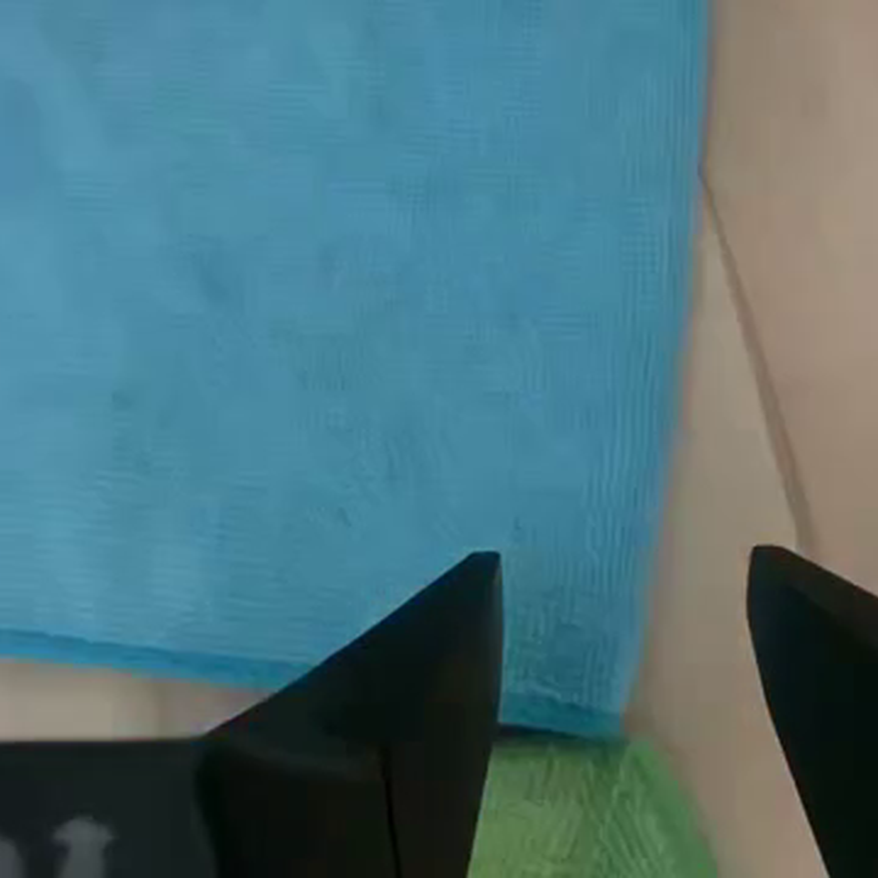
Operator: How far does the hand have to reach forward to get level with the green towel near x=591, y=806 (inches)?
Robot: 0.4 in.
